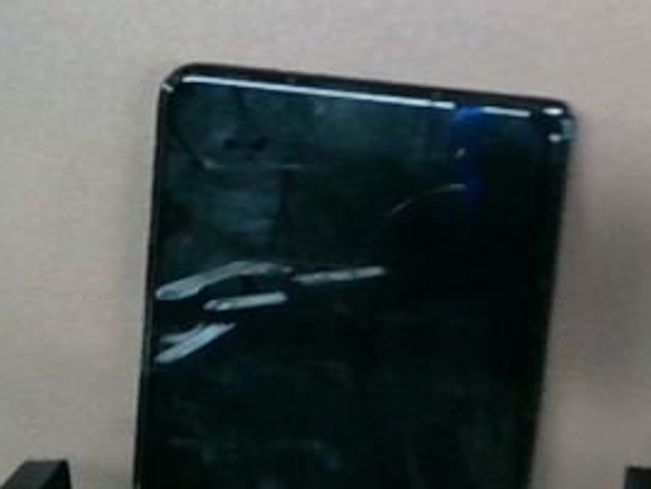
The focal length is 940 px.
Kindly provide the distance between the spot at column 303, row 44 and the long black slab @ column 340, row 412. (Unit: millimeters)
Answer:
66mm
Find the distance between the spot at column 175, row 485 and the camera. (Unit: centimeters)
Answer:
18.3cm
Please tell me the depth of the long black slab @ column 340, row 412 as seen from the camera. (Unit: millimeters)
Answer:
172mm
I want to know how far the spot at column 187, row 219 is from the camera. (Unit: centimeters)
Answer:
17.1cm
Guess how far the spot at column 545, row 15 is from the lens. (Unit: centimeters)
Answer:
15.9cm
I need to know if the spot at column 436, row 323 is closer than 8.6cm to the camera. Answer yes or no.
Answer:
No
